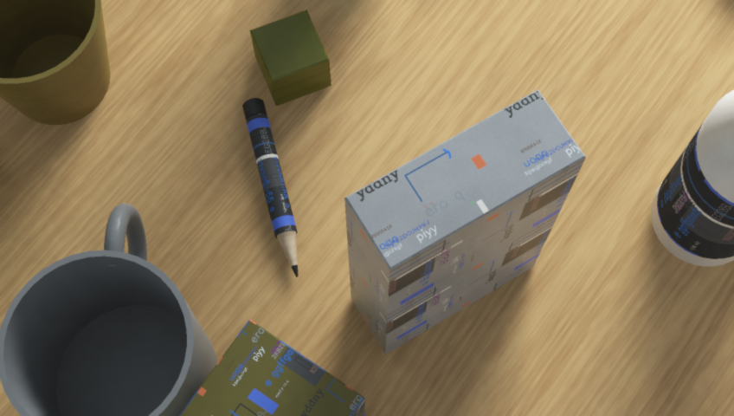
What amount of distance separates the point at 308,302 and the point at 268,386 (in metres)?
0.10

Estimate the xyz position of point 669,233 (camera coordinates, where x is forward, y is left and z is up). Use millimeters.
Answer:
(625, -167, -14)

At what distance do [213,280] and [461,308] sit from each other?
0.14 m

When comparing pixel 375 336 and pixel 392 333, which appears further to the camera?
pixel 375 336

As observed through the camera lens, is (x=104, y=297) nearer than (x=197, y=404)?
No

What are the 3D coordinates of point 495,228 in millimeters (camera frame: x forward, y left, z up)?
(503, -57, -9)

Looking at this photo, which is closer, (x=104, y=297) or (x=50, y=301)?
(x=50, y=301)

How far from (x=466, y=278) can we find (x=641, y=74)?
19.8cm

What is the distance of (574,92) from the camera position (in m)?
0.67

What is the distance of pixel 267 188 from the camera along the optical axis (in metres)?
0.64

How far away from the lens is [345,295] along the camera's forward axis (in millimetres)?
632

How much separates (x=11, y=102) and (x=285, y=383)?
0.754 feet

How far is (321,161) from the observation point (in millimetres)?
659

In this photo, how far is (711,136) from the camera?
21.18 inches

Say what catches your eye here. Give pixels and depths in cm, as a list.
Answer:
- cube [291,57]: 64.2 cm
- mug [103,334]: 62.1 cm

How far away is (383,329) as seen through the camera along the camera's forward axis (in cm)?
57.4

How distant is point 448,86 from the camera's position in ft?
2.21

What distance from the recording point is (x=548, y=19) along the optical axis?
0.69 meters
